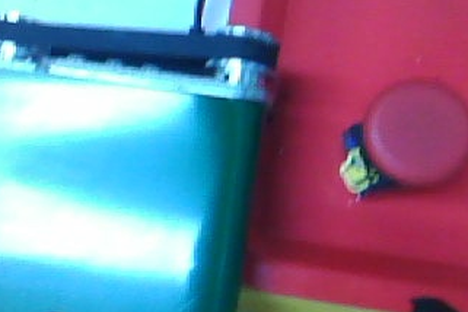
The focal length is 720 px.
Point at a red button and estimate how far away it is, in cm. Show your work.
Pixel: (420, 129)
Opposite edges: (419, 79), (419, 185)
Size in the image = 185 − 79 = 106 px
Real size ≈ 3.7 cm
Depth = focal length × real size / size in the image = 720 × 3.7 / 106 = 25.1 cm
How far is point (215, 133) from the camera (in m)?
0.255
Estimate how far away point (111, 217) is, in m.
0.252
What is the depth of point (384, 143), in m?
0.246
